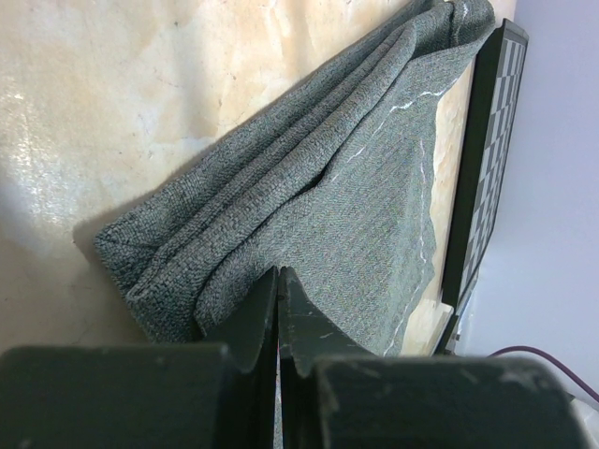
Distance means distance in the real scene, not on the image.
**Question:** What's the straight distance from pixel column 153, row 283 over to pixel column 589, row 132?
**Answer:** 28.9 in.

**Question:** From this vantage point, how far off is pixel column 107, row 69?
**Answer:** 3.3 in.

**Question:** Which lies at a shorter distance from the camera: pixel column 307, row 92 or pixel column 84, row 79?
**Answer:** Pixel column 84, row 79.

